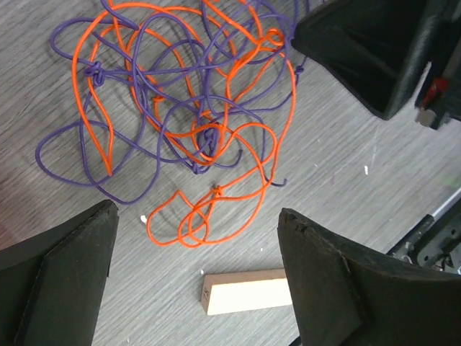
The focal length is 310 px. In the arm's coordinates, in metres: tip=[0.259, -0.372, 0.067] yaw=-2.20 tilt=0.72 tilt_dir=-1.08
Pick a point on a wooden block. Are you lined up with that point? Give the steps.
Wooden block: pixel (246, 291)
Where the gripper would land, going straight down: (167, 183)
Gap right in the image ≈ 0.054 m
Gap up in the image ≈ -0.084 m
Image right, in the arm's axes = (cos(yaw), sin(yaw)) = (cos(-2.20), sin(-2.20)) = (-0.589, -0.808)
Image up, in the arm's axes = (-sin(yaw), cos(yaw)) = (0.808, -0.589)
Move = gap right * image right + gap up * image up = 0.054 * (-0.589, -0.808) + (-0.084) * (0.808, -0.589) = (-0.100, 0.006) m
Goal = tip + move = (0.259, -0.372) + (-0.100, 0.006) = (0.159, -0.366) m
Length of the move = sqrt((-0.100)^2 + 0.006^2) = 0.100 m
Lined up (within 0.02 m)? 0.100 >= 0.02, so no
